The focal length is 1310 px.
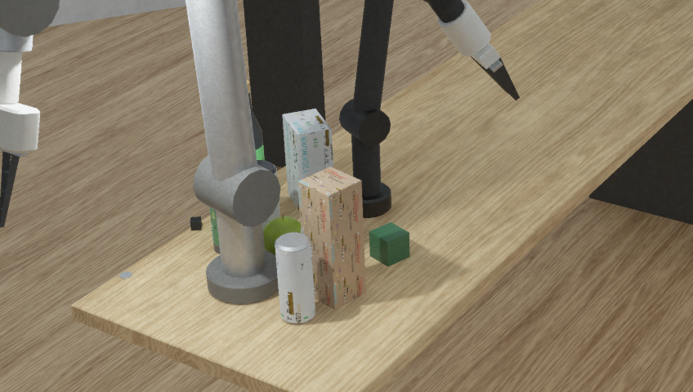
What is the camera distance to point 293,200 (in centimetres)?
231.5

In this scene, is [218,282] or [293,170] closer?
[218,282]

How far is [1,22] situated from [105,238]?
2.131 metres

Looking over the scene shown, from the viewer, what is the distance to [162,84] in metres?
4.667

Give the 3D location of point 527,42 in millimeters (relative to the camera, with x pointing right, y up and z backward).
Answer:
(406, 343, -2942)

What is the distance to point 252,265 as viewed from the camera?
2030 millimetres

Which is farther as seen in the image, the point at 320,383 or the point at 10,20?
the point at 320,383

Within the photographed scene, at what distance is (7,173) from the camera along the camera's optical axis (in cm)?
168.8

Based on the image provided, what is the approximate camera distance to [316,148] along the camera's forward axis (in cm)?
222.3

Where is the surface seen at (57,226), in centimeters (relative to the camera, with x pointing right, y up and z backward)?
(-83.0, -8.8, -377.4)

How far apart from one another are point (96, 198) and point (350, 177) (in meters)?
2.093

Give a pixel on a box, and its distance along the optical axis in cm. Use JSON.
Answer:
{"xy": [306, 148], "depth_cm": 221.7}

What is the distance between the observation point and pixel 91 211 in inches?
151.35

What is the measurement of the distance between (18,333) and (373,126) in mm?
1480

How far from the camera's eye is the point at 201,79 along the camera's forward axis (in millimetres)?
1886

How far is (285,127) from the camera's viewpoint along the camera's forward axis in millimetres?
2271

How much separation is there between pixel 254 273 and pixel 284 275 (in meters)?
0.114

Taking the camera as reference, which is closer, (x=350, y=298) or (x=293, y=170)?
(x=350, y=298)
